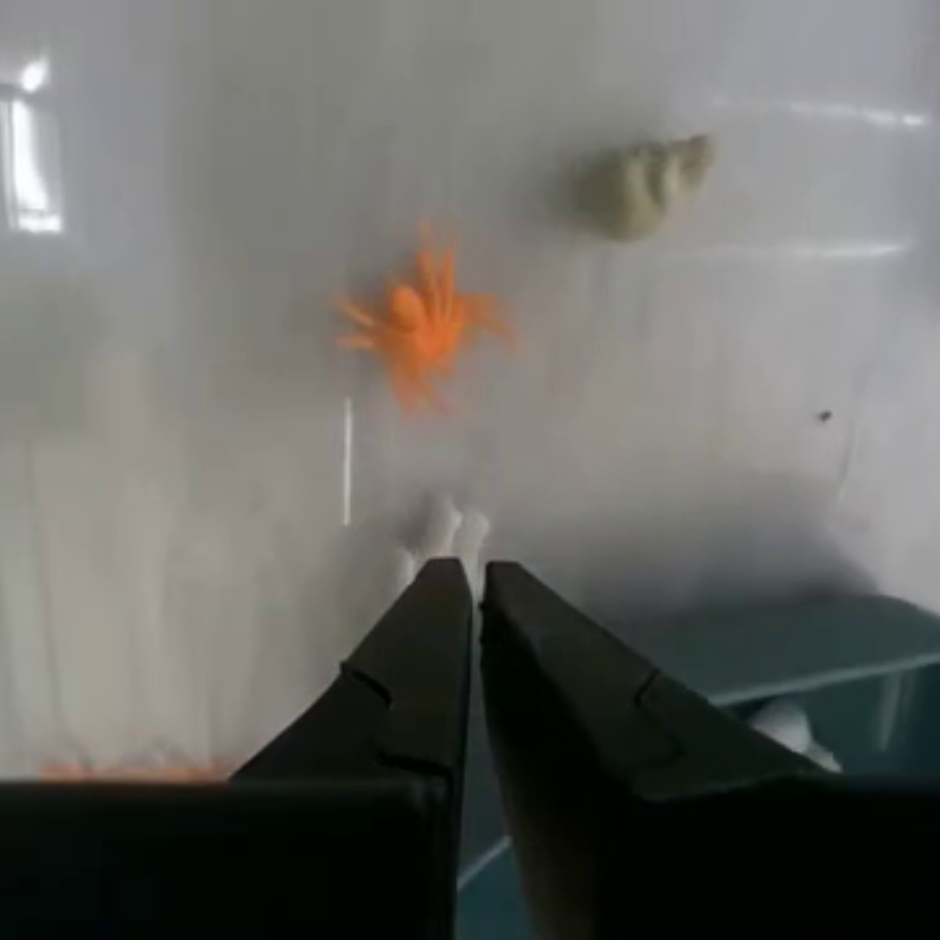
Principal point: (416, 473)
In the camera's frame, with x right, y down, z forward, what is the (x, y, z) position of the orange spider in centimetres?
(0.1, -2.7, 15.5)
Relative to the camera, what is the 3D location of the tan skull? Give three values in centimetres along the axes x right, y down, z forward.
(4.3, -4.9, 14.8)
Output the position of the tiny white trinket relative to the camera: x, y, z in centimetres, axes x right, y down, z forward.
(0.7, 1.4, 17.3)
